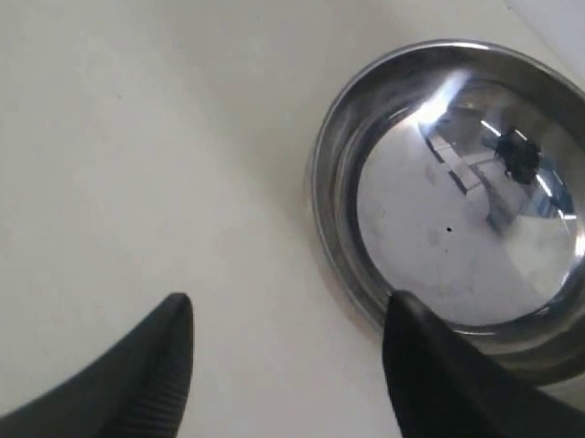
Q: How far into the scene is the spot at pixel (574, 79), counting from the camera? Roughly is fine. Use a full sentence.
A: Looking through the camera, the spot at pixel (574, 79) is about 28 cm away.
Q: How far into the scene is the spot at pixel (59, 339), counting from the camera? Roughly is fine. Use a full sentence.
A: Looking through the camera, the spot at pixel (59, 339) is about 19 cm away.
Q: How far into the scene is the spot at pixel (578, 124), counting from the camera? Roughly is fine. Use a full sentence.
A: Looking through the camera, the spot at pixel (578, 124) is about 20 cm away.
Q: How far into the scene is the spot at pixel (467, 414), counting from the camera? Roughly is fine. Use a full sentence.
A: Looking through the camera, the spot at pixel (467, 414) is about 7 cm away.
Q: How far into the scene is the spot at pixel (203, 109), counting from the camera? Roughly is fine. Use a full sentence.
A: Looking through the camera, the spot at pixel (203, 109) is about 24 cm away.
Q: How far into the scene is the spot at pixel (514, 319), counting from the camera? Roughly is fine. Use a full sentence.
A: Looking through the camera, the spot at pixel (514, 319) is about 23 cm away.
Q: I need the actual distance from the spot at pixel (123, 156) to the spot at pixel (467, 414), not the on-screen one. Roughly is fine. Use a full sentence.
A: The direct distance between the spot at pixel (123, 156) and the spot at pixel (467, 414) works out to 19 cm.
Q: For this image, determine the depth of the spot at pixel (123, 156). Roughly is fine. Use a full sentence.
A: In camera coordinates, the spot at pixel (123, 156) has a depth of 22 cm.
